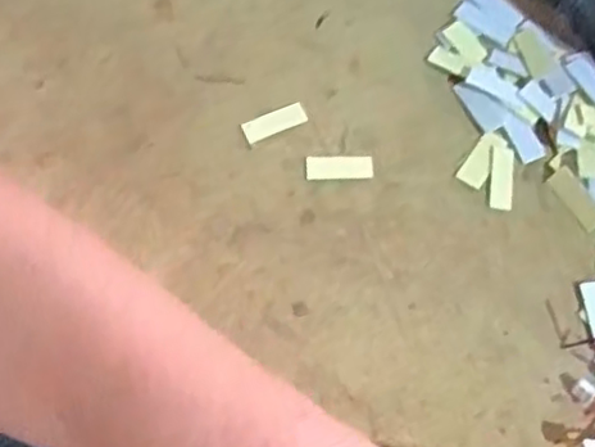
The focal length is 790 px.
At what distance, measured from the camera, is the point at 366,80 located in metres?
0.350

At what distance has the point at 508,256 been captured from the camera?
32.2cm

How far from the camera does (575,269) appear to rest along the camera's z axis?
12.68 inches

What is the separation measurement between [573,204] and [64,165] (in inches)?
8.31

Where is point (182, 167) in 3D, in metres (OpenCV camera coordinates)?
(-0.048, -0.023, 0.328)

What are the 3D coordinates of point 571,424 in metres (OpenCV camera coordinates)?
(0.103, 0.076, 0.301)

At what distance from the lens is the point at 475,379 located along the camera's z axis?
0.997 ft

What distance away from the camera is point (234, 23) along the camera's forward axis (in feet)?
1.146

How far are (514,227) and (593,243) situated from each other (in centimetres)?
3.2

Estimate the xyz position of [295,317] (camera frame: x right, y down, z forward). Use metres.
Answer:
(-0.001, 0.037, 0.311)

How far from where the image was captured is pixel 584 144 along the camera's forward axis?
331mm

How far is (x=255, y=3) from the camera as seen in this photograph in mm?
354

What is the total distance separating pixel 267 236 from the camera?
1.058 ft

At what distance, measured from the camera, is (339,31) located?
357mm

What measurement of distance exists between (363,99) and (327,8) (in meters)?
0.047

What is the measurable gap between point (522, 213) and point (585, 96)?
58 millimetres

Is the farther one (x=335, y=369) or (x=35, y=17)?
(x=35, y=17)

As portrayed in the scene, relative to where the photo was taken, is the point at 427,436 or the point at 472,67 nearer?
the point at 427,436

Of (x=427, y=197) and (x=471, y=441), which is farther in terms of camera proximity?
(x=427, y=197)

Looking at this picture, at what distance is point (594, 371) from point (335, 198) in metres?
0.121

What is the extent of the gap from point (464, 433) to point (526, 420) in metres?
0.024
